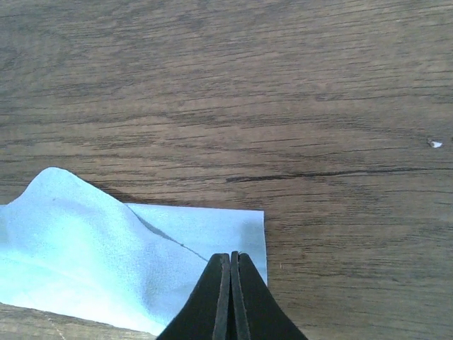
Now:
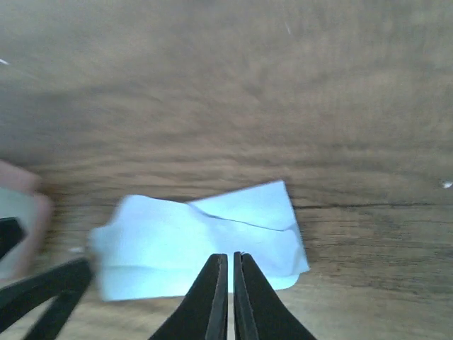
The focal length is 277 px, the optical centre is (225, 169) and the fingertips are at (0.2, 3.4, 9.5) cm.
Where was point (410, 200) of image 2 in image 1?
[392, 165]
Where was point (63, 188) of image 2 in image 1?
out of view
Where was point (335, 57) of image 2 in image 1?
out of view
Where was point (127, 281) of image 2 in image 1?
[28, 284]
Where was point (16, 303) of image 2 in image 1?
out of view
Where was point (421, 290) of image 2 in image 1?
[401, 276]
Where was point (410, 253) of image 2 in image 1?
[390, 232]
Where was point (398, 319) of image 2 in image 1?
[373, 312]
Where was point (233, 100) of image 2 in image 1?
[166, 37]
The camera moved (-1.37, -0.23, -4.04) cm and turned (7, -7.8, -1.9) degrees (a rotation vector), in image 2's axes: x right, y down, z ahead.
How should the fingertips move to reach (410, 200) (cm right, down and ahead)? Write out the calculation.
Same point in image 1: (392, 165)
Lens distortion: small
With the camera's turn undone = (392, 165) rotated by (-7, 7.8, 1.9) degrees = (449, 207)
Shift in x = 449 - 410 = 39 px
Pixels from centre = 449 - 225 = 224 px
Depth = (focal length * move right - pixels from centre * move ahead) / shift = (277 * (-1.37) - 224 * (-4.04)) / 39 = (-379.49 - (-904.96)) / 39 = 525.47 / 39 = 13.5 cm
Right of the camera ~ 9.2 cm
Down from the camera ~ 1.5 cm
From the fingertips = (right, down, depth) - fingertips = (9.2, 1.5, 13.5) - (0.2, 3.4, 9.5) = (9.0, -1.9, 4.0) cm
If I closed now, would that point be between the fingertips? no
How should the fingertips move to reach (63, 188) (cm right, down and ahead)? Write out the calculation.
Same point in image 1: out of view, so can't triangulate
Depth ~ 22.6 cm
Right of the camera = (x - centre x) * depth / focal length = (63 - 225) * 22.6 / 277 = -13.2 cm
Down from the camera = (y - centre y) * depth / focal length = (188 - 169) * 22.6 / 277 = 1.6 cm
From the fingertips = (right, down, depth) - fingertips = (-13.2, 1.6, 22.6) - (0.2, 3.4, 9.5) = (-13.4, -1.8, 13.1) cm
If I closed now, would that point be between the fingertips? no
